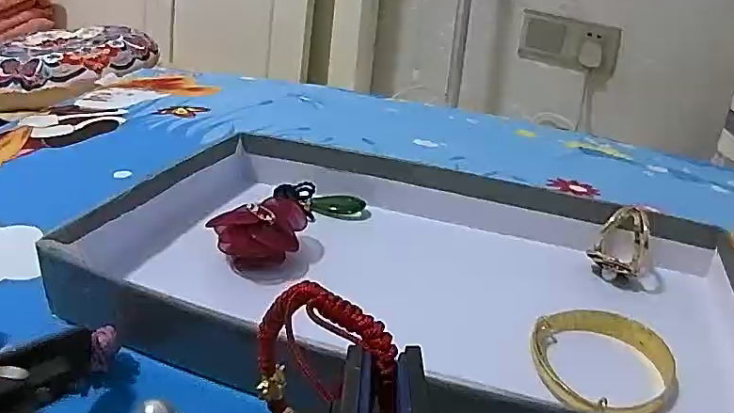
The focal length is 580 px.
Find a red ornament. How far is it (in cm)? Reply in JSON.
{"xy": [254, 232], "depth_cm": 25.3}
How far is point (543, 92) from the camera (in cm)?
99.6
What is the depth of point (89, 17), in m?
1.187
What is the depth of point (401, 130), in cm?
49.4
